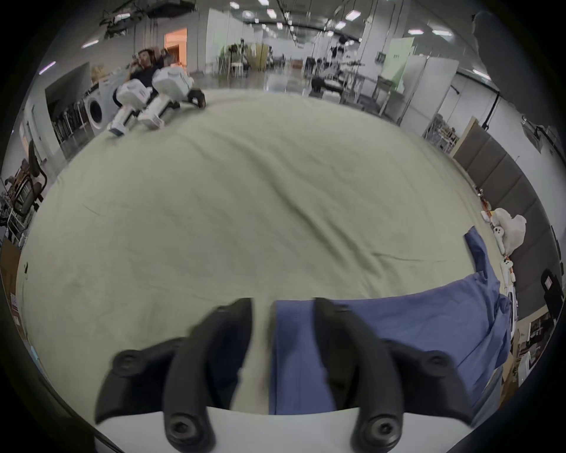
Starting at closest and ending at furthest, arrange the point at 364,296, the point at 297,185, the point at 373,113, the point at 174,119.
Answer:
the point at 364,296 < the point at 297,185 < the point at 174,119 < the point at 373,113

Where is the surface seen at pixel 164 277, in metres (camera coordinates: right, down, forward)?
(-0.118, 0.050, 0.133)

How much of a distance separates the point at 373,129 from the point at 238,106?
0.467m

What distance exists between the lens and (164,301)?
0.396 feet

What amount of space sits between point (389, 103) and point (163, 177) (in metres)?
4.456

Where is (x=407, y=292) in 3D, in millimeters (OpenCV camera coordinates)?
(152, 81, 158)

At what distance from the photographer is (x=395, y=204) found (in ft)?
0.808

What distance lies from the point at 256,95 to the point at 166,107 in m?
0.345

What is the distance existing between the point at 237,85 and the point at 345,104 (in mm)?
2361

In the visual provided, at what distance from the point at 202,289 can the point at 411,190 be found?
0.408 m

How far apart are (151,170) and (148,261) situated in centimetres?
17.6

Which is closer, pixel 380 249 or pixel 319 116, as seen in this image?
pixel 380 249

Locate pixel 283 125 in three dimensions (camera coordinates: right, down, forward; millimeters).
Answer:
(0, -242, 353)

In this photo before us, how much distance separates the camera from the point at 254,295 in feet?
0.461

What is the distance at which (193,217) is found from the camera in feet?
0.581

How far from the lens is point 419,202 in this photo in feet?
0.882

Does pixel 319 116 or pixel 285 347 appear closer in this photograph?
pixel 285 347

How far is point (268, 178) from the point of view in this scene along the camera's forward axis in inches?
9.07

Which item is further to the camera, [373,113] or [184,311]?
[373,113]

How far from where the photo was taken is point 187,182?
20.7 cm

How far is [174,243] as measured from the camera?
6.13 inches

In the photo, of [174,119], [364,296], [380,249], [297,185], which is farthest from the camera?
[174,119]

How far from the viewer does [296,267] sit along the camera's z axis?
0.161 metres
